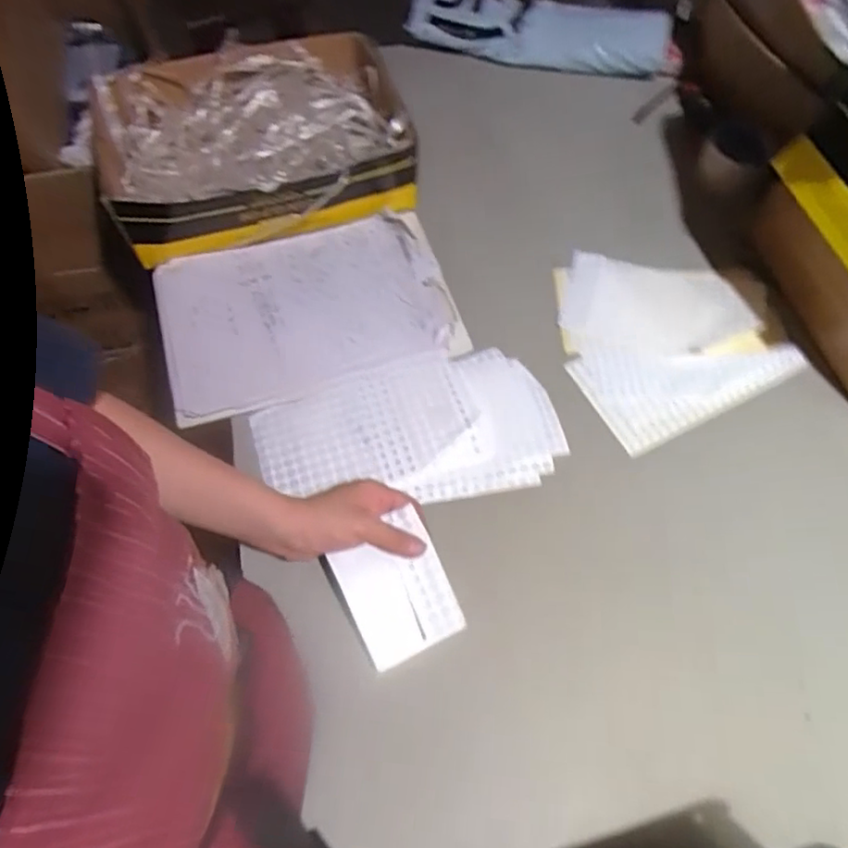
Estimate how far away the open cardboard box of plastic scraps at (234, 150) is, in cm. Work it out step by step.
Edges: (97, 182), (407, 111)
True size ≈ 40.7 cm
Apparent size = √((407 − 97)² + (182 − 111)²) = 318 px
Focal length ≈ 610 px
Distance = focal length × true size ÷ apparent size = 610 × 40.7 ÷ 318 = 78.1 cm
